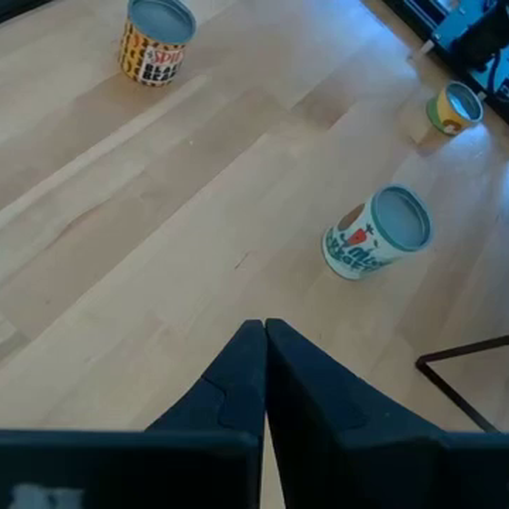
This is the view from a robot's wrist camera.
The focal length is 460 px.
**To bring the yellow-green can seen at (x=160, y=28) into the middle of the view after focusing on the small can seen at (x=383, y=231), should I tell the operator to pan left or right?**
left

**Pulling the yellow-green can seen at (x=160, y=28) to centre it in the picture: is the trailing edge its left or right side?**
left

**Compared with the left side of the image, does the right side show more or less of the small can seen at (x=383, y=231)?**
more

